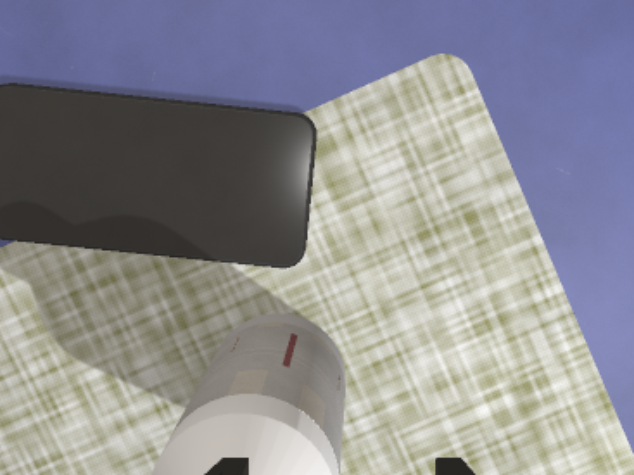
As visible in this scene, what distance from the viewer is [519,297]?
40.7 centimetres

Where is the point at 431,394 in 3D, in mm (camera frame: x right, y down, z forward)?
(59, 80, 420)

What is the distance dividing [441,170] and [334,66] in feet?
0.241

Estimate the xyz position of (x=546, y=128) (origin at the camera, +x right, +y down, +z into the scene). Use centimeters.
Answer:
(11.3, -5.4, 38.9)

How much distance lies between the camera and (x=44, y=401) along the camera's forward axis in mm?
433

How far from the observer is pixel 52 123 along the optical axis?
1.296ft

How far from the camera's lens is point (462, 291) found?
1.338ft

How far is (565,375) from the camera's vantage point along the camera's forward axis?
41.3 centimetres

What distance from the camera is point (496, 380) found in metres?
0.416

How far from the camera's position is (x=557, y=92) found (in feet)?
1.263

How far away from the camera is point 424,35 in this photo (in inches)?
15.11

